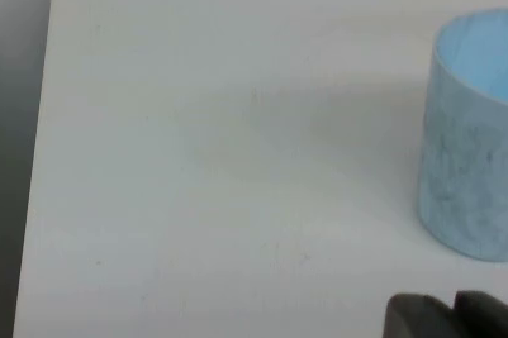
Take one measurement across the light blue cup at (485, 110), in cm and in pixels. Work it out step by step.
Actual span ≈ 11.0 cm
Endpoints: (485, 10), (485, 260)
Span in pixels = 260 − 10 = 250 px
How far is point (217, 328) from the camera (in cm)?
31.7
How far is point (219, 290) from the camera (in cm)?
33.3
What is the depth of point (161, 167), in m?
0.396
